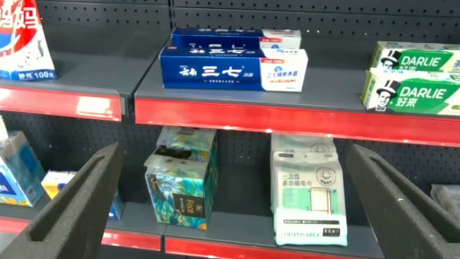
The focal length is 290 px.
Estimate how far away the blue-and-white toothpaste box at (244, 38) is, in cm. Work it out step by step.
Physical size: about 22.5 cm
Edges: (172, 37), (300, 40)
Apparent size = sqrt((300 - 172)^2 + (40 - 37)^2) = 128 px
Distance = focal length * physical size / apparent size = 290 * 22.5 / 128 = 51.0 cm
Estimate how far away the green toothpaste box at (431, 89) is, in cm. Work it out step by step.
Physical size: about 5.9 cm
Edges: (430, 113), (433, 72)
Apparent size = sqrt((433 - 430)^2 + (113 - 72)^2) = 41 px
Distance = focal length * physical size / apparent size = 290 * 5.9 / 41 = 41.7 cm
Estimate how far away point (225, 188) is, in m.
0.857
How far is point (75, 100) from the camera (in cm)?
48.0
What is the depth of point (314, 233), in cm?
70.7
